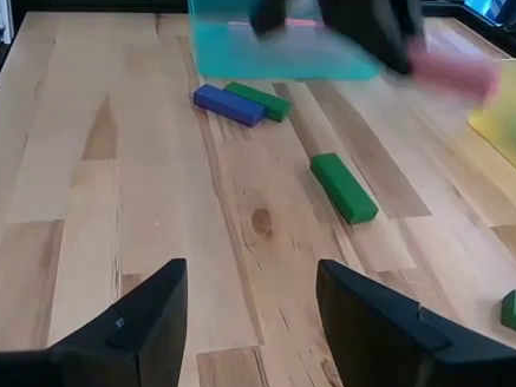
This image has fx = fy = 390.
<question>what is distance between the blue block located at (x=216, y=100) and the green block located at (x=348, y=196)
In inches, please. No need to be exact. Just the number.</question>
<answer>7</answer>
